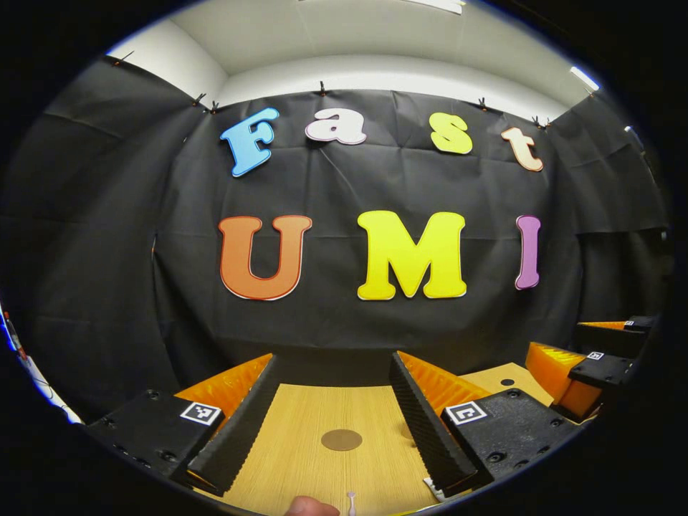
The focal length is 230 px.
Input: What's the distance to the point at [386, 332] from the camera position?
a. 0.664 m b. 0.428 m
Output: a
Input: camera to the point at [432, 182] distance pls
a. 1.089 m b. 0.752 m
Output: b
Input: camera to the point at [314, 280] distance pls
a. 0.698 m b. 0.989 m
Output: a
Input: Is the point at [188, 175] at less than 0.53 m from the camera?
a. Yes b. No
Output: b
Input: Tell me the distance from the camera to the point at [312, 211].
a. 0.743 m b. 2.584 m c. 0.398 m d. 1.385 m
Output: a
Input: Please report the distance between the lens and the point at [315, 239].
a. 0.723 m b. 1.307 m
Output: a
